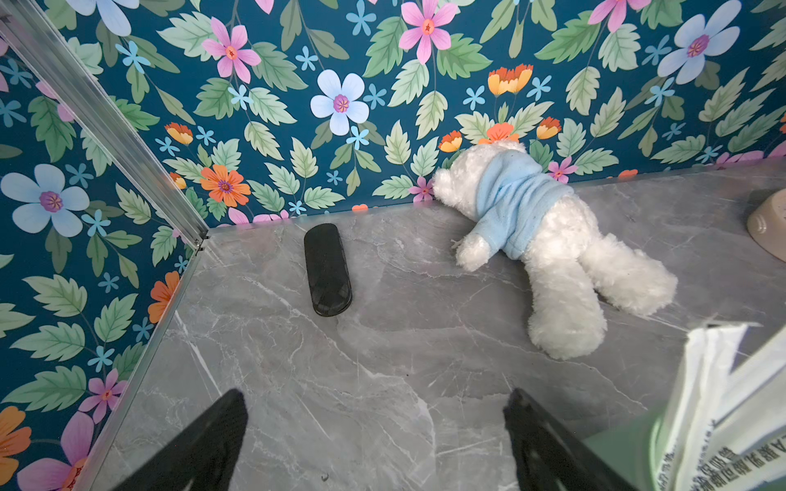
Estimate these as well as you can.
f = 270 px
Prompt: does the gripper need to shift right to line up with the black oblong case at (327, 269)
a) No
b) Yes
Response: a

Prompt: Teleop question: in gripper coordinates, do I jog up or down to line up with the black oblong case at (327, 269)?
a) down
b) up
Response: a

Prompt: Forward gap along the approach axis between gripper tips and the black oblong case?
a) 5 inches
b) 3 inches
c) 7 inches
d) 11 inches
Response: d

